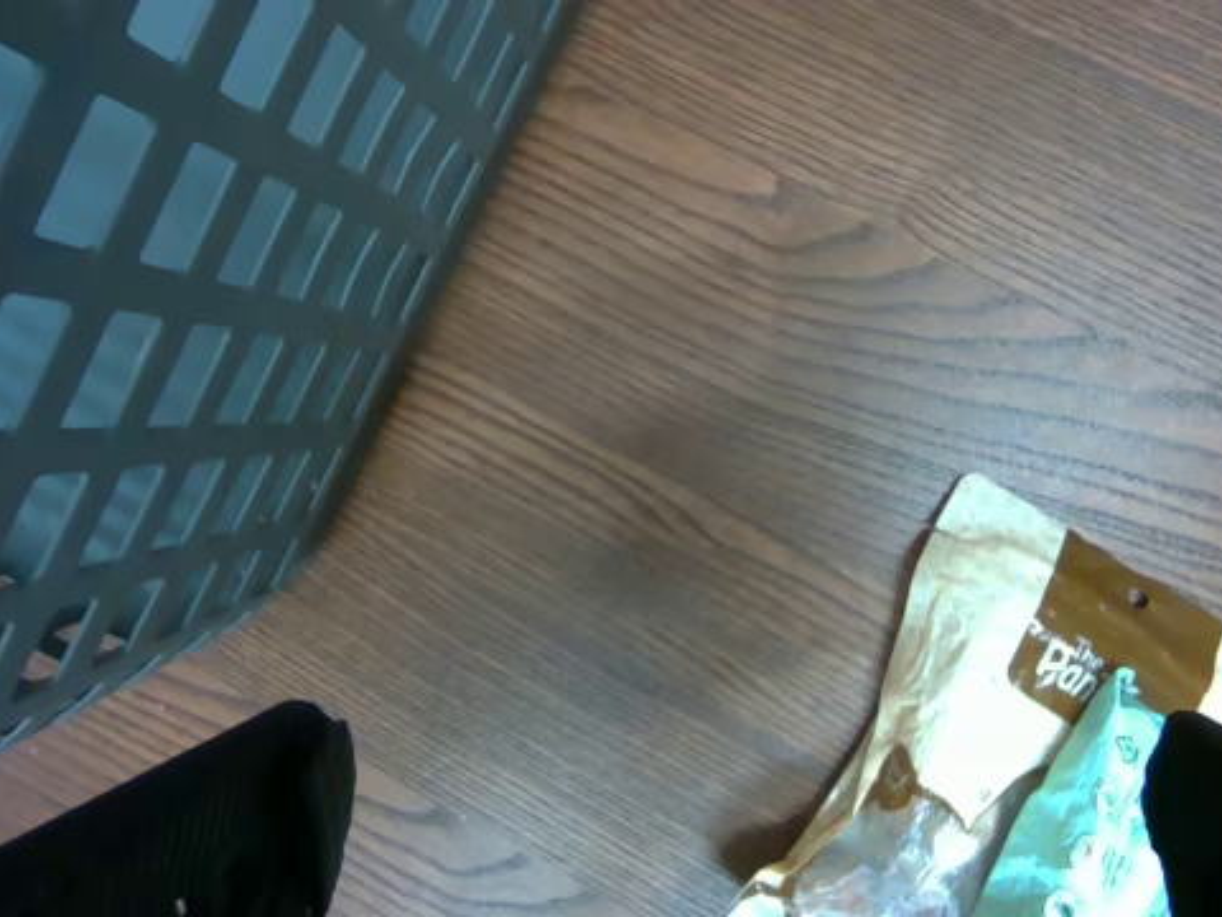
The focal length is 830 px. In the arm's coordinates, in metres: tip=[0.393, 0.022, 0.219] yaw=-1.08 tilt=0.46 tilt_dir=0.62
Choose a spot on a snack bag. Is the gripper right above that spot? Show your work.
Snack bag: pixel (1032, 615)
Spot straight below the gripper: (771, 550)
Gap right in the picture ≈ 0.092 m
Gap up in the picture ≈ -0.019 m
Picture right, in the arm's axes = (cos(yaw), sin(yaw)) = (cos(-1.08), sin(-1.08)) = (0.471, -0.882)
Picture up, in the arm's axes = (-sin(yaw), cos(yaw)) = (0.882, 0.471)
Move = gap right · picture right + gap up · picture up = 0.092 · (0.471, -0.882) + (-0.019) · (0.882, 0.471) = (0.027, -0.090) m
Target = tip + move = (0.393, 0.022) + (0.027, -0.090) = (0.420, -0.068) m
Length of the move = √(0.027² + (-0.090)²) = 0.094 m
Lined up (within 0.02 m)? 0.094 ≥ 0.02, so no
